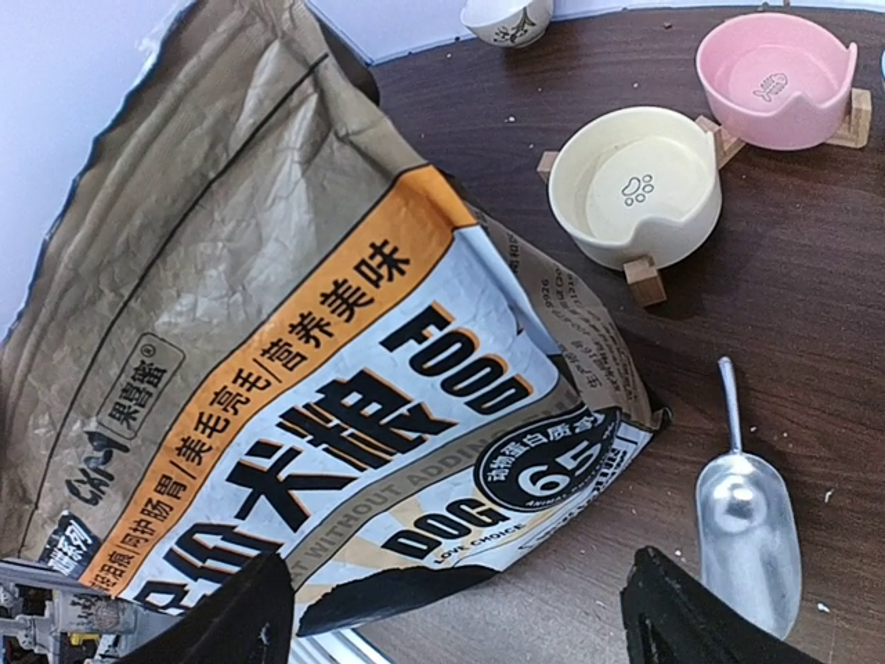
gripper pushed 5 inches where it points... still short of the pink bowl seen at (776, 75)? yes
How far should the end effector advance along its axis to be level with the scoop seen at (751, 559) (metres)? around 0.073 metres
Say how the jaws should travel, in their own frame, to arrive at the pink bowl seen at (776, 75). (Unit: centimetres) 26.3 centimetres right, 16.4 centimetres up, 27.6 centimetres forward
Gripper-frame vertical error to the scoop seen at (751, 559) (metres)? 0.113 metres down
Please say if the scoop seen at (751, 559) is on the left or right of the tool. right
